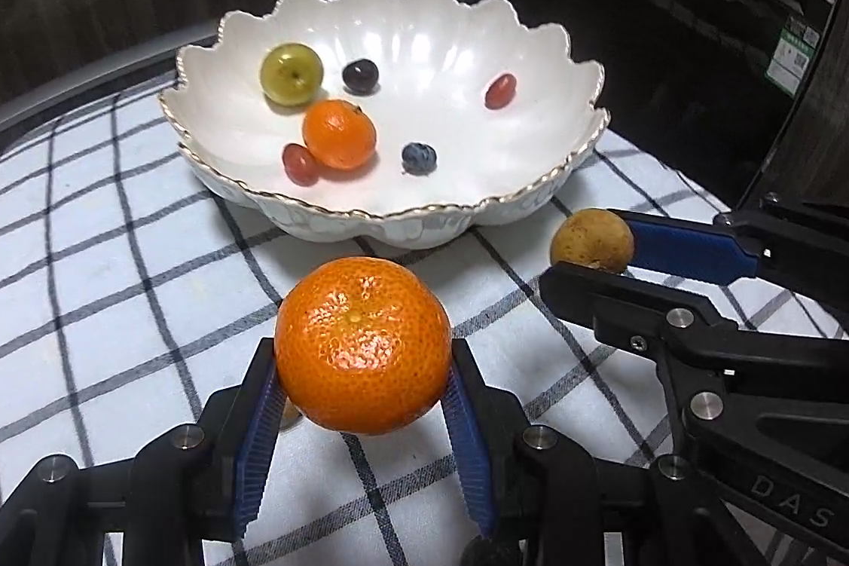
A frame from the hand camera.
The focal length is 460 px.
Q1. dist the small yellow fruit at <595, 239> to the checked cloth at <80, 293>?
A1. 26.3 cm.

Q2. Which one is more in the foreground, the checked cloth or the scalloped white ceramic bowl?
A2. The checked cloth.

Q3. camera to the small yellow fruit at <595, 239> distance pls
A3. 12.6 cm.

Q4. Out of the large orange mandarin at <361, 331> and the red fruit at <298, 160>, which one is the farther away?
A4. The red fruit.

Q5. From this photo, how wide is the large orange mandarin at <361, 331>?
A5. 4.1 cm.

Q6. Distance from the red fruit at <298, 160> to the large orange mandarin at <361, 331>?
A6. 19.5 cm.

